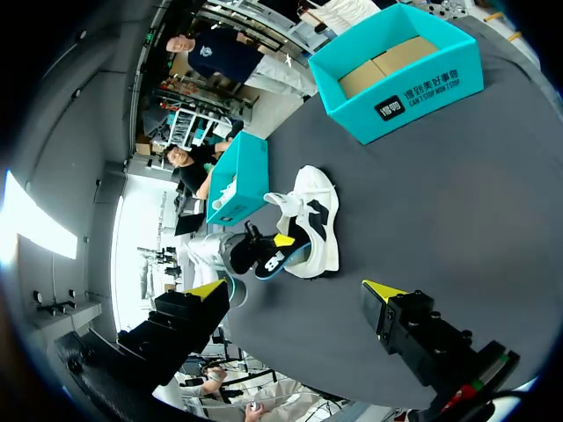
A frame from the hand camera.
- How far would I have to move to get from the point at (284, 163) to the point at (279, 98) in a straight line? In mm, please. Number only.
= 2380
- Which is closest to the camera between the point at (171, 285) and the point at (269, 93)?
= point at (269, 93)
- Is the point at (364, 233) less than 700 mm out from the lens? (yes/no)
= Yes
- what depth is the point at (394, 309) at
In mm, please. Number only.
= 64
